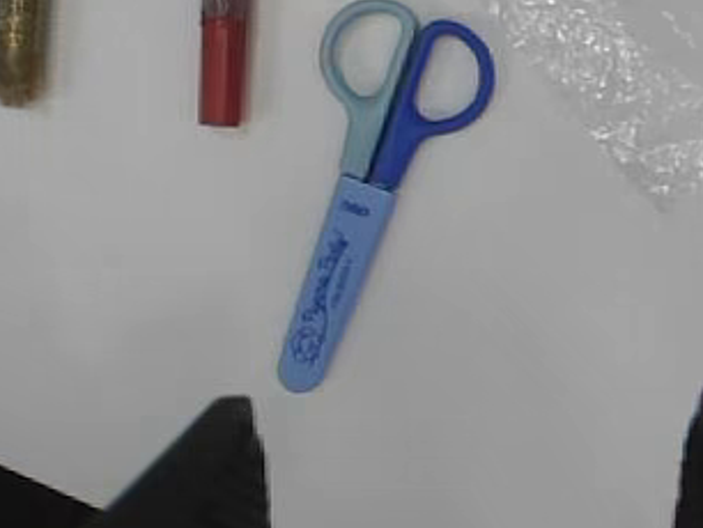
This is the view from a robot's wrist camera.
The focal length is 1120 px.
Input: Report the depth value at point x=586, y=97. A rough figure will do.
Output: ~34 centimeters
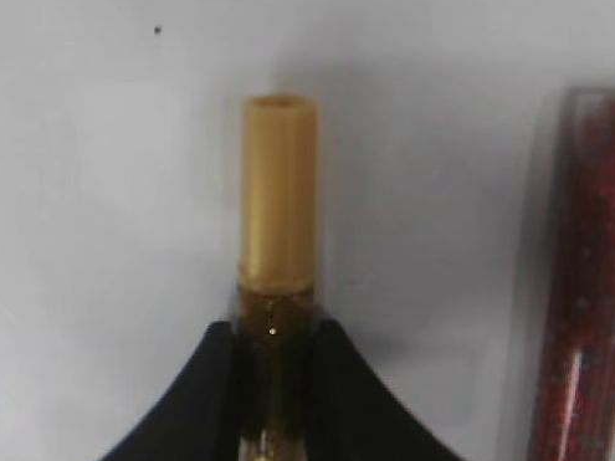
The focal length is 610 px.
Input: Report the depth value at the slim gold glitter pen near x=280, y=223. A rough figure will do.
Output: ~10 centimeters
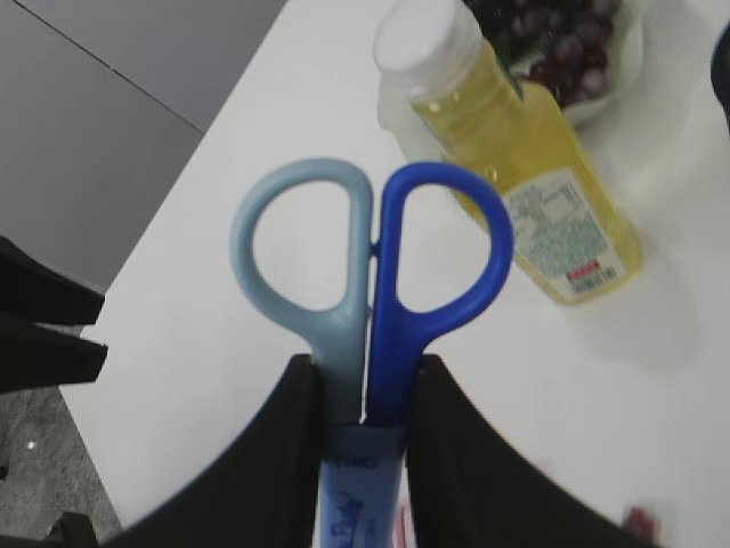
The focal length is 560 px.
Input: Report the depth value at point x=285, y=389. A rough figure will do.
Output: ~10 centimeters
